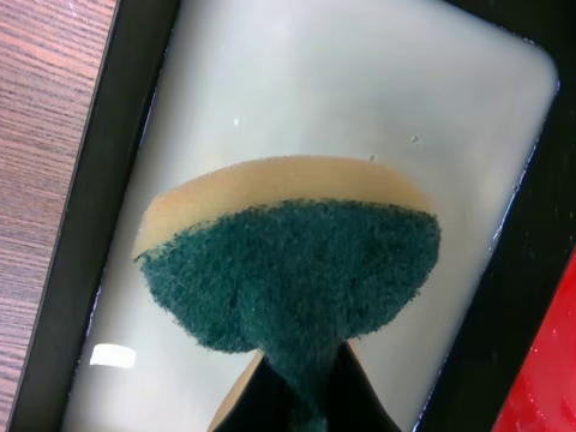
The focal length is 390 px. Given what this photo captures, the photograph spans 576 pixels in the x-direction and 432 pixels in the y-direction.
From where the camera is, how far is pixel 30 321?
0.590 ft

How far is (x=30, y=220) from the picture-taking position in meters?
0.17

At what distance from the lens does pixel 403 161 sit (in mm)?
176

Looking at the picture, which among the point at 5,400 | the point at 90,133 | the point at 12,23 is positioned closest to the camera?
the point at 90,133

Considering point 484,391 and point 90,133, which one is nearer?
point 90,133

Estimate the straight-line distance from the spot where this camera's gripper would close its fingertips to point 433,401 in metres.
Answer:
0.14

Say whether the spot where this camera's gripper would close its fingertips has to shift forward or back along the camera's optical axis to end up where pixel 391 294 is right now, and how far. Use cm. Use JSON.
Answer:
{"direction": "back", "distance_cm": 1.8}

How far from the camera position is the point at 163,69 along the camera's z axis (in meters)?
0.16

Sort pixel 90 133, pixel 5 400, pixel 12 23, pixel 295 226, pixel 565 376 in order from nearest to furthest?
1. pixel 295 226
2. pixel 90 133
3. pixel 12 23
4. pixel 5 400
5. pixel 565 376

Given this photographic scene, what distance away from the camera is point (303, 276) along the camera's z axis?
0.07 m

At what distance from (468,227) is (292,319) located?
0.466ft

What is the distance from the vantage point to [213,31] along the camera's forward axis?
161 millimetres

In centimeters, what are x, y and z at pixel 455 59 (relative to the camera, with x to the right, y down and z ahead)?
(7.5, -7.0, 16.9)

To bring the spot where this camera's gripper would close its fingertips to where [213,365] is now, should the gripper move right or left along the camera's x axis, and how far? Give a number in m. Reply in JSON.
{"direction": "left", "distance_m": 0.041}

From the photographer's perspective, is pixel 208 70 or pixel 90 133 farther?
pixel 208 70

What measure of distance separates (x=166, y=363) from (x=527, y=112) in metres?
0.21

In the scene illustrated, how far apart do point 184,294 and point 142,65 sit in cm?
10.6

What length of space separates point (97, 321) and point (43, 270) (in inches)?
1.26

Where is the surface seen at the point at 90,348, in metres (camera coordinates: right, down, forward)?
(-0.089, 0.060, 0.181)

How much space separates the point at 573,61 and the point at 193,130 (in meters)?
0.17

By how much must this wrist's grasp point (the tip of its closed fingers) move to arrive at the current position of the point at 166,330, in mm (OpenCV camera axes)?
(-61, 19, 88)

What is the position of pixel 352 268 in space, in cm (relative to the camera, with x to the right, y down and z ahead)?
(1.2, 1.0, 7.4)

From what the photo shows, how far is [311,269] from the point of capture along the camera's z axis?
0.07 metres

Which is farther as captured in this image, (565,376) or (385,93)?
(565,376)

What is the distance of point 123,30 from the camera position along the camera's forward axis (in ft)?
0.41

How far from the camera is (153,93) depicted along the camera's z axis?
0.16 metres
